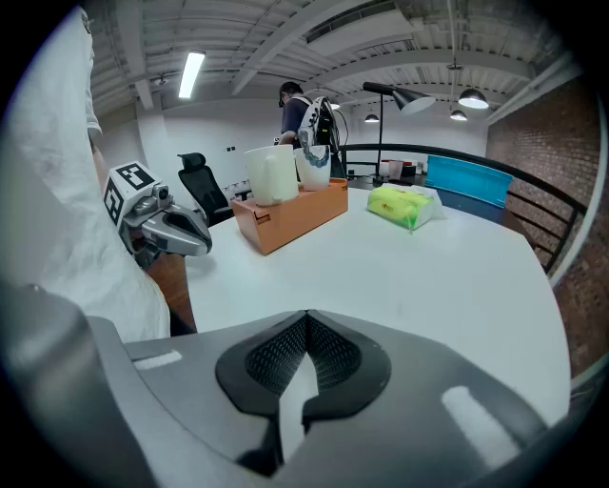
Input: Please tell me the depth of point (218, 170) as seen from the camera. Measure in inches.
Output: Roughly 113.6 inches.
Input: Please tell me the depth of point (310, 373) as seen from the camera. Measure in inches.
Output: Roughly 3.9 inches.
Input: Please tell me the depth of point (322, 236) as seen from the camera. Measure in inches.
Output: Roughly 10.9 inches.
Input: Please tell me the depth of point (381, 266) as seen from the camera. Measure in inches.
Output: Roughly 7.5 inches.
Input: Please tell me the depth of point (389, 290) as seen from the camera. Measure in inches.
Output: Roughly 6.2 inches.
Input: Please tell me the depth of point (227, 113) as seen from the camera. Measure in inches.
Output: Roughly 97.8 inches.
